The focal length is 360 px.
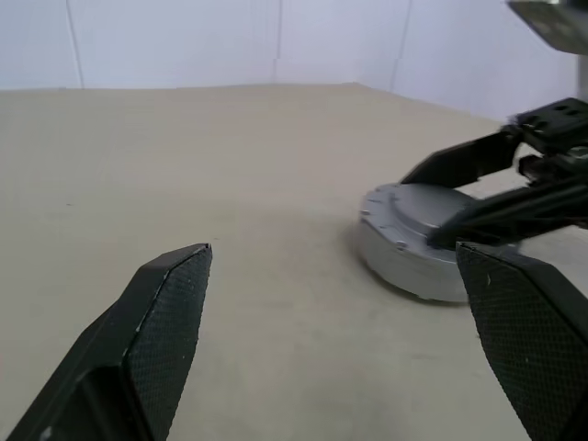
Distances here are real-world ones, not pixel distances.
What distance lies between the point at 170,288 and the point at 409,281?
0.502 ft

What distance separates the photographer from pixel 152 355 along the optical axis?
0.065 metres

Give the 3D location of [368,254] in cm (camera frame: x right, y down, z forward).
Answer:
(4.2, 1.9, 21.7)

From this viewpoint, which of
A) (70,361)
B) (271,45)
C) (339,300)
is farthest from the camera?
(271,45)

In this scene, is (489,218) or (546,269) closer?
(546,269)

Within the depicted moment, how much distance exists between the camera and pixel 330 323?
0.599 feet

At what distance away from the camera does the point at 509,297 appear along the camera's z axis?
0.254ft

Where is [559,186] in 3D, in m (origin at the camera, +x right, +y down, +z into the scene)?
(0.116, -0.016, 0.162)

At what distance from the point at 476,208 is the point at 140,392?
0.539 feet

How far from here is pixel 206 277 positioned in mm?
99

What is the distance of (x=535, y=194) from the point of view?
164 millimetres

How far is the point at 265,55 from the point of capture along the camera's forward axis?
808mm

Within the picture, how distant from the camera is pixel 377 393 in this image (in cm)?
14.9

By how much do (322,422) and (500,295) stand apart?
89 millimetres

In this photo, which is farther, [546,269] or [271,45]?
[271,45]

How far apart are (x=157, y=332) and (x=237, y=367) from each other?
9.9cm

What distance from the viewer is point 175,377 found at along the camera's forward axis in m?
0.074

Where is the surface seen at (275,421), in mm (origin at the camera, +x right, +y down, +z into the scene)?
(-8, 74, 136)

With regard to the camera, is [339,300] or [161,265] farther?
[339,300]

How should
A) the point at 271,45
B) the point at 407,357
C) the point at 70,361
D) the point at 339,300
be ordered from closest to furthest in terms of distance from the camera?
the point at 70,361 → the point at 407,357 → the point at 339,300 → the point at 271,45

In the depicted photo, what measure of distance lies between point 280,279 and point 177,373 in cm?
13.5

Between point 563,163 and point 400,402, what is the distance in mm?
133

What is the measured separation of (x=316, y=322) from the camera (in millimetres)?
183
